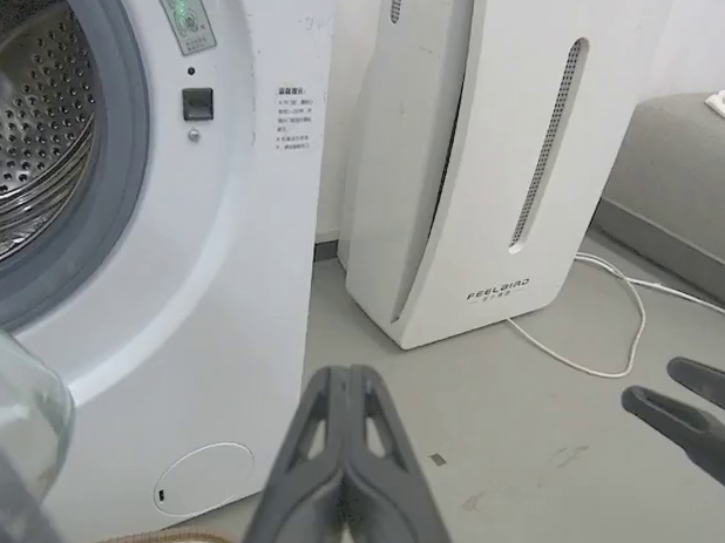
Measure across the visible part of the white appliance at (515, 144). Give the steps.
Real size ~ 39.7 cm
Edges: (362, 116), (611, 162)
Size in pixels = sqrt((611 - 362)**2 + (162 - 116)**2) = 253 px
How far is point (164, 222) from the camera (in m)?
0.446
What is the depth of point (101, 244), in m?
0.431
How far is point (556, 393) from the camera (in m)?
0.934
